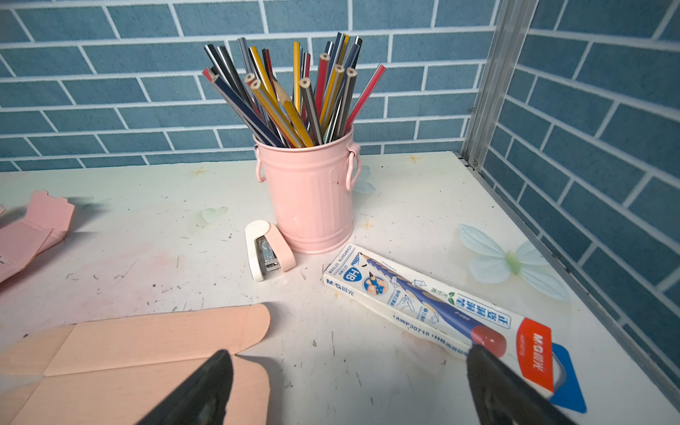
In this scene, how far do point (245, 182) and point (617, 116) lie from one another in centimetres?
46.3

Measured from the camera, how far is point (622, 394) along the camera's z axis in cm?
16.5

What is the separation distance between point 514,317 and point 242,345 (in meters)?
0.22

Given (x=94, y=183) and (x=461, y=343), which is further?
(x=94, y=183)

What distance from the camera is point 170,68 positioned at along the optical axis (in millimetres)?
387

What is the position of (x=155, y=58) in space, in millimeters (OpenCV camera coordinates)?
(-300, -241, 378)

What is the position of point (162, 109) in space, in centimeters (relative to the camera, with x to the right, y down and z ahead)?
(-32.3, -18.7, 42.2)

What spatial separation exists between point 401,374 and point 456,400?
39 millimetres

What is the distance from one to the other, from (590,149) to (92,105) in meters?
0.74

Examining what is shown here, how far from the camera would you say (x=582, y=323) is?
0.674 ft

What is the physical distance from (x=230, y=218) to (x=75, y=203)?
252 millimetres

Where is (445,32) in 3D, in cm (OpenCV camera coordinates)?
(15.5, -27.8, 37.6)

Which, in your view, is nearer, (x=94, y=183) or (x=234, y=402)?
(x=234, y=402)

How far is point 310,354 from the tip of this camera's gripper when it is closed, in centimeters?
11.1

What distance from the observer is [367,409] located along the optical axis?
0.16 meters

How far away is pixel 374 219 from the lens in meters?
0.31

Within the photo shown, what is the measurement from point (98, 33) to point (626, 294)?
0.74 meters

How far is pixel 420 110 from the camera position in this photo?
44.3 centimetres

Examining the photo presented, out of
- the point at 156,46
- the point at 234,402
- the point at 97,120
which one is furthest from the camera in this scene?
the point at 97,120

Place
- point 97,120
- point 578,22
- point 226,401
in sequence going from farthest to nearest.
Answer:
point 97,120 → point 578,22 → point 226,401

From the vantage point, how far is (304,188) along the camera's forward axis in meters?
0.22

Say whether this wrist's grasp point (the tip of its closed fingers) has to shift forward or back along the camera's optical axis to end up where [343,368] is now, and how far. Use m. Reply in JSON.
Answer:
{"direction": "forward", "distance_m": 0.089}

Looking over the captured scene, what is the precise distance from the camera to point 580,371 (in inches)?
6.98

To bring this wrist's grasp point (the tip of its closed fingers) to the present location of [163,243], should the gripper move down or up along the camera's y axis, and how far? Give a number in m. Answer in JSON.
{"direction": "up", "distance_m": 0.027}

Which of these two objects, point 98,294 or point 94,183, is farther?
point 94,183

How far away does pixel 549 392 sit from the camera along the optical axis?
157 millimetres

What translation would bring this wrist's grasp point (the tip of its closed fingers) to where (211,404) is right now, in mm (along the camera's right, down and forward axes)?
(-44, 6, -15)
